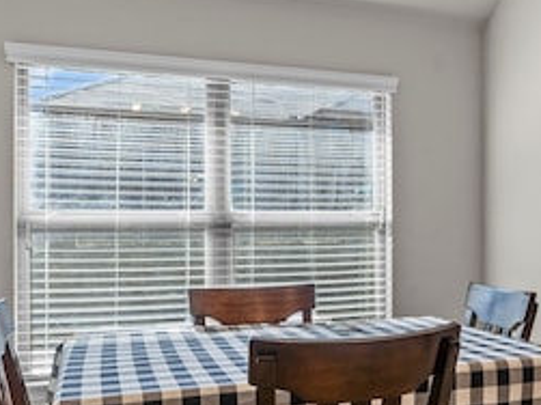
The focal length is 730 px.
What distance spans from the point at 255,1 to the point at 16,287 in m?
1.67

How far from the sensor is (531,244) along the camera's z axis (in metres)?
3.38

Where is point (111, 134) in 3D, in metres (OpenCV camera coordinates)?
(-0.68, -0.29, 3.39)

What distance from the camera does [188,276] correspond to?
11.3ft

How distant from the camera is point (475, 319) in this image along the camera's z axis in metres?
2.62

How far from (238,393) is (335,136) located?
7.31ft

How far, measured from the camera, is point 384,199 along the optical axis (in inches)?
147

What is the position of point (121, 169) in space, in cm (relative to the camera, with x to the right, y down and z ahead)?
(-64, -14, 339)

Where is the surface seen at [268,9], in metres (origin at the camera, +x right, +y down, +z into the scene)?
(0.01, -0.90, 3.58)

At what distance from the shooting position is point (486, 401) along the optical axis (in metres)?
1.80

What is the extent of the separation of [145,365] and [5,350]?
379 millimetres

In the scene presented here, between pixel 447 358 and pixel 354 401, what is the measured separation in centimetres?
24

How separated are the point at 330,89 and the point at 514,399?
2.17m

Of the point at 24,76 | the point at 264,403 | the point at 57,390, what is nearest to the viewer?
the point at 264,403

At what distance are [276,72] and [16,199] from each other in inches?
50.0

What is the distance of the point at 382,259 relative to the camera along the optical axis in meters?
3.72

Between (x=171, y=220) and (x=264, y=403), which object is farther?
(x=171, y=220)

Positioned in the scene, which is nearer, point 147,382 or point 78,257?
point 147,382

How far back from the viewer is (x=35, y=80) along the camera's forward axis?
10.8ft

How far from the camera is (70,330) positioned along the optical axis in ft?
10.9

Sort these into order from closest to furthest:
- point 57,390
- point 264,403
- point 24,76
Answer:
point 264,403 → point 57,390 → point 24,76

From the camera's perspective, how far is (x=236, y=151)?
353 cm

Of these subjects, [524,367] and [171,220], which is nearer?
[524,367]
